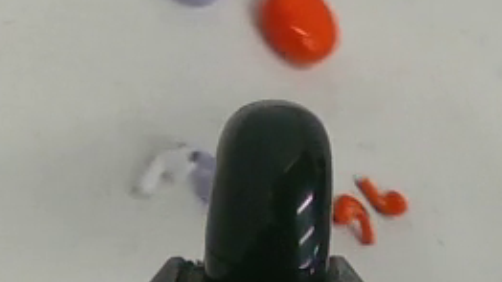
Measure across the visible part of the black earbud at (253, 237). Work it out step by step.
Real span ≈ 2.0 cm
Endpoints: (205, 232), (327, 245)
Apparent span = √((327 − 205)² + (245 − 232)²) = 123 px
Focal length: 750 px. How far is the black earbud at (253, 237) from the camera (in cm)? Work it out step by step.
Depth = focal length × real span ÷ apparent span = 750 × 2.0 ÷ 123 = 12.2 cm
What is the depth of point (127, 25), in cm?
34.3
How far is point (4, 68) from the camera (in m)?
0.289
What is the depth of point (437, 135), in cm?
49.0
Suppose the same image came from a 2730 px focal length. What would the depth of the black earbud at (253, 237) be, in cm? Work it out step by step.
Depth = focal length × real span ÷ apparent span = 2730 × 2.0 ÷ 123 = 44.4 cm
